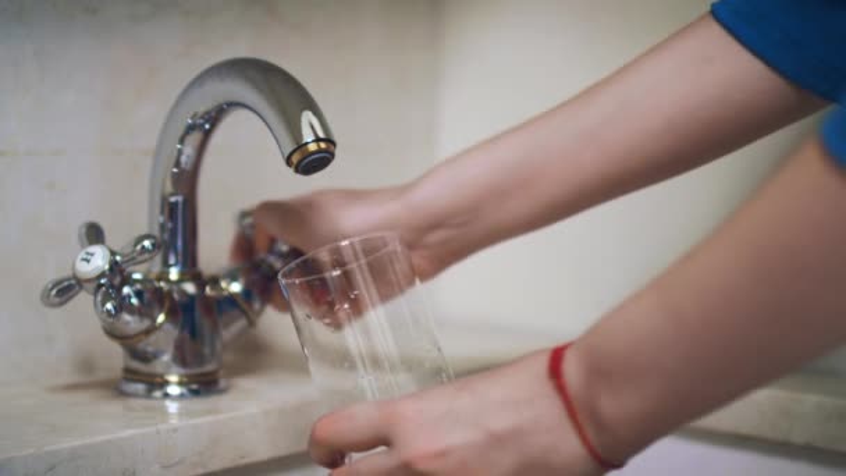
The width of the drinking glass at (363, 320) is seven centimetres.
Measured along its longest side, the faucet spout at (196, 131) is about thirteen centimetres.
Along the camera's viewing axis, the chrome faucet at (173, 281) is seventy-eight centimetres out.
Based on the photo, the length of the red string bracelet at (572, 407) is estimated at six centimetres.
